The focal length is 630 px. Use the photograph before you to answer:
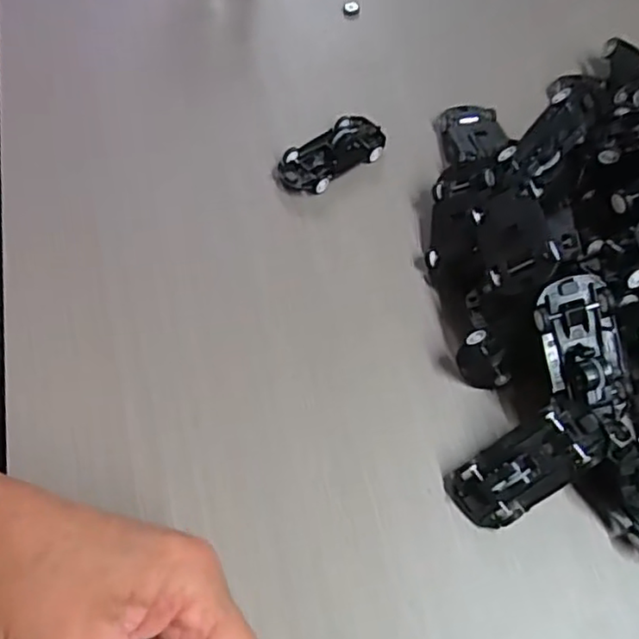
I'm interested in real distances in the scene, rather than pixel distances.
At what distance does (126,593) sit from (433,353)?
0.601ft

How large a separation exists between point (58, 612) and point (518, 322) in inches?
8.53

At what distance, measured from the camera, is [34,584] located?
173 mm

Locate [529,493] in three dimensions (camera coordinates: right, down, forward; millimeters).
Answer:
(87, 74, 265)

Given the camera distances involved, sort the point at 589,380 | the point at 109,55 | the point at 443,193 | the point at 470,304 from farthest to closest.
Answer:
1. the point at 109,55
2. the point at 443,193
3. the point at 470,304
4. the point at 589,380

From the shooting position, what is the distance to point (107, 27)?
0.45 metres

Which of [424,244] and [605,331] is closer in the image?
[605,331]

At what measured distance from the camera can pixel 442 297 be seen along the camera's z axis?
32.0cm

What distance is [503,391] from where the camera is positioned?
299 mm

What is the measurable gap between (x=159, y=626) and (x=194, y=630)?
0.44 inches

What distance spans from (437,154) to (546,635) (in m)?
0.26

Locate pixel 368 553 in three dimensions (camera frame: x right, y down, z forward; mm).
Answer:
(21, 101, 264)

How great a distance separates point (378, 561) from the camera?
262 millimetres

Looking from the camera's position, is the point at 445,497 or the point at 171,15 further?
the point at 171,15

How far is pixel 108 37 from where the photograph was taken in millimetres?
439

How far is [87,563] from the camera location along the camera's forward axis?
0.18m

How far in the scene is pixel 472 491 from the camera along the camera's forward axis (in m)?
0.27

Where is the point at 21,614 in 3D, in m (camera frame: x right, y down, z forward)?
(-0.086, 0.085, 0.168)

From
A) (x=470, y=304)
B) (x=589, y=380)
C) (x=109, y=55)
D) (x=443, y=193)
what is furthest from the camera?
(x=109, y=55)

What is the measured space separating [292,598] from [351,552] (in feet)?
0.10

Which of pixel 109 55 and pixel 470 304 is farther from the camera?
pixel 109 55

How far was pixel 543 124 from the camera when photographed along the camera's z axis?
1.061ft
